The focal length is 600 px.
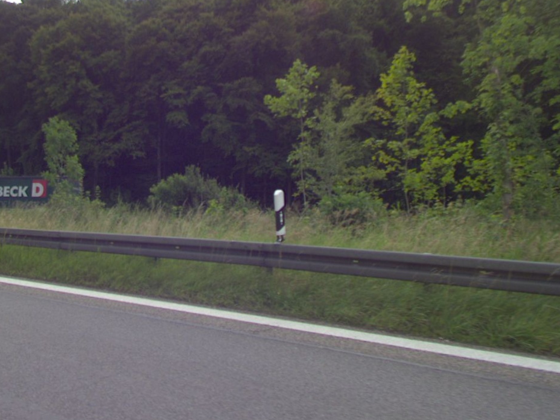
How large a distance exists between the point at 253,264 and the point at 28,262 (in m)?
4.28

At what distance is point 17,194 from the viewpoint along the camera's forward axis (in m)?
47.0

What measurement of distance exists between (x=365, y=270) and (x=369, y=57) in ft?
220

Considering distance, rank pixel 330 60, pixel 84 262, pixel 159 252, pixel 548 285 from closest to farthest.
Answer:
pixel 548 285
pixel 159 252
pixel 84 262
pixel 330 60

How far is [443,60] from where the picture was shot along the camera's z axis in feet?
270

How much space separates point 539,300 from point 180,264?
4.62 meters

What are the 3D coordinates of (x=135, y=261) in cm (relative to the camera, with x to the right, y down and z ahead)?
(-227, 80, 931)

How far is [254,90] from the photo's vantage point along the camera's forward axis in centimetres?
6949

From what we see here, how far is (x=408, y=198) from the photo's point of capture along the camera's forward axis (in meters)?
21.2

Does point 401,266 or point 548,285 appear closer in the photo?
point 548,285

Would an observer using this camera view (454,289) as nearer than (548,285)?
No

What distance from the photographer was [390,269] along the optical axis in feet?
23.3

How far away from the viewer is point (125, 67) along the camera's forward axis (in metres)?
73.2

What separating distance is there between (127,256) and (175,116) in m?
65.1

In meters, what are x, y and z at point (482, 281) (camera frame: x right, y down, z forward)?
(1.97, 0.68, 6.64)

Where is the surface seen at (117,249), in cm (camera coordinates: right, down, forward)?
(-248, 60, 905)

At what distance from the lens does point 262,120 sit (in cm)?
6991

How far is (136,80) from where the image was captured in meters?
74.3

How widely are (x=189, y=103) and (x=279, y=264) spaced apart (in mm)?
66875

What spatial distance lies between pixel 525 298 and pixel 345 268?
179 cm

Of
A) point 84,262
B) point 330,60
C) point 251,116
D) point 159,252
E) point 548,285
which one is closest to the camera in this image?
point 548,285

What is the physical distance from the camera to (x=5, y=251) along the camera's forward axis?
10000 mm

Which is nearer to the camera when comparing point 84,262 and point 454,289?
point 454,289
